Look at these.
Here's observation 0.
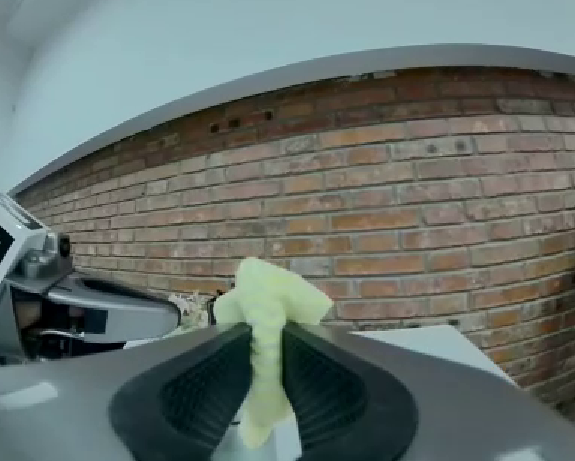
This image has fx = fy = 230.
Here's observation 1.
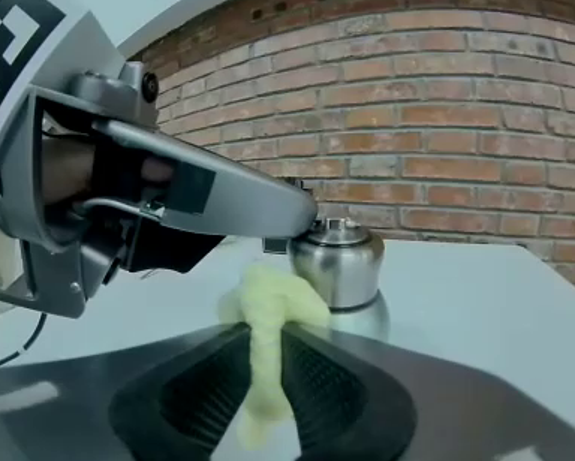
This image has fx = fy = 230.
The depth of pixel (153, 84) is 10.4 cm.
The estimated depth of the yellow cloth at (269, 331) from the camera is 10.1 cm.
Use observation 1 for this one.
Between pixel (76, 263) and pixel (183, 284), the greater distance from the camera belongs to pixel (183, 284).
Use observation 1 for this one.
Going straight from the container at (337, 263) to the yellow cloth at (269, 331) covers 4.5 cm.
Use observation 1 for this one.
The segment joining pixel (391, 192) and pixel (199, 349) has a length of 53.5 cm.
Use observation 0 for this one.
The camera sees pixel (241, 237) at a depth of 67.1 cm.
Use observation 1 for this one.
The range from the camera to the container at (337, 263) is 10.7 cm.
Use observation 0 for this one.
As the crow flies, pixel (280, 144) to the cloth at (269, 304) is 60.9 cm.
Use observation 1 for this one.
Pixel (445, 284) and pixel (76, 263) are 41.6 cm apart.
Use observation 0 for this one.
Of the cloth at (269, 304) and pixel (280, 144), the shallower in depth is the cloth at (269, 304).
